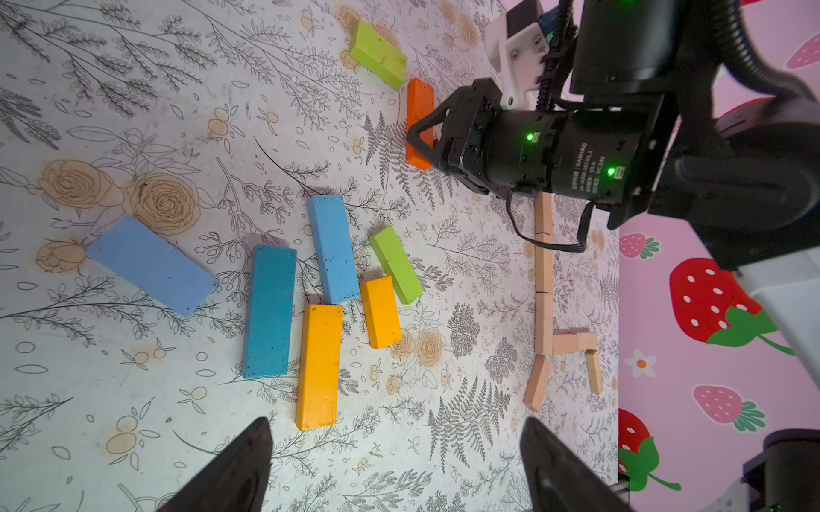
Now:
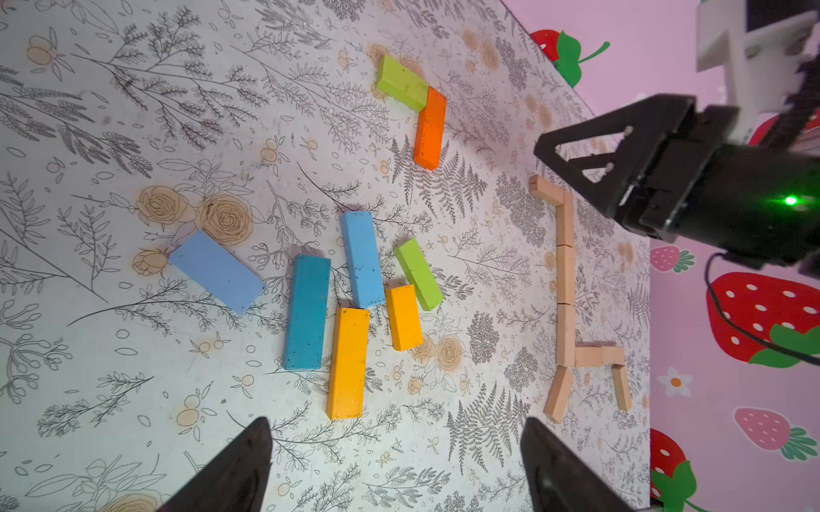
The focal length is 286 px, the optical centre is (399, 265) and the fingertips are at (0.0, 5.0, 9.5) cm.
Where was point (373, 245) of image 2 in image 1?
[345, 234]
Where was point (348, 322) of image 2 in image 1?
[319, 320]
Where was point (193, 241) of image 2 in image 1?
[121, 230]
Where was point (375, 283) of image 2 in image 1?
[348, 276]
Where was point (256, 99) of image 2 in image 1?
[200, 59]
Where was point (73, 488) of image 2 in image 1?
out of view
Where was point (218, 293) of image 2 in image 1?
[155, 292]
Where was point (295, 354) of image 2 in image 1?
[256, 360]
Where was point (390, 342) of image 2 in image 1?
[367, 340]
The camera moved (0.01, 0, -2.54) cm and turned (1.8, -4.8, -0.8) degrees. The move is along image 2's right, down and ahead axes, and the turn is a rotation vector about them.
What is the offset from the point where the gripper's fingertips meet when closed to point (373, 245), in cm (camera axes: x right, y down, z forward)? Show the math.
In image 1: (345, 234)
Lens distortion: small
Without the rotation = (345, 234) rotated by (-1.8, 4.8, 0.8) degrees = (370, 243)
Shift in x = 370 − 373 = -3 px, too small to triangulate
Estimated depth ≈ 27.8 cm
Right of the camera = (x − centre x) × depth / focal length = (373 − 399) × 27.8 / 286 = -2.5 cm
Down from the camera = (y − centre y) × depth / focal length = (245 − 265) × 27.8 / 286 = -1.9 cm
From the fingertips = (right, down, depth) − fingertips = (-2.5, -1.9, 27.8) − (0.0, 5.0, 9.5) = (-2.5, -6.9, 18.3) cm
Between the fingers? no
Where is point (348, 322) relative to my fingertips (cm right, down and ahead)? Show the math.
In image 1: (319, 320)
Lens distortion: small
Without the rotation = (319, 320) rotated by (-1.8, 4.8, 0.8) degrees = (343, 327)
Shift in x = 343 − 348 = -5 px, too small to triangulate
Estimated depth ≈ 25.7 cm
Right of the camera ≈ -4.5 cm
Down from the camera ≈ 4.8 cm
From the fingertips = (right, down, depth) − fingertips = (-4.5, 4.8, 25.7) − (0.0, 5.0, 9.5) = (-4.5, -0.2, 16.2) cm
Between the fingers? no
